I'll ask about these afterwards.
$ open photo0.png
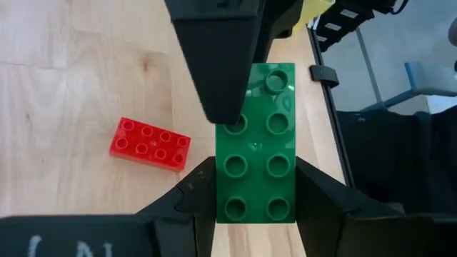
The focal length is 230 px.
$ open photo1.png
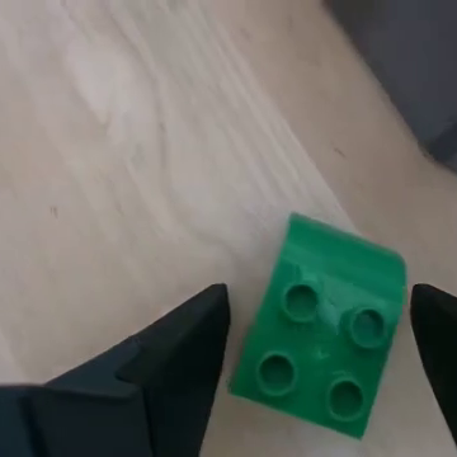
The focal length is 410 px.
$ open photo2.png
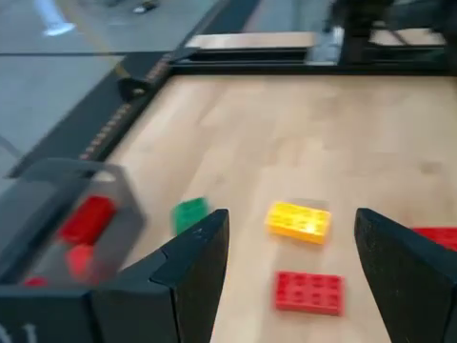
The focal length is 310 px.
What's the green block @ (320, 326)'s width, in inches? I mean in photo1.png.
It's about 1.1 inches across.

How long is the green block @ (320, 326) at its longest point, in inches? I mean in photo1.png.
1.6 inches end to end.

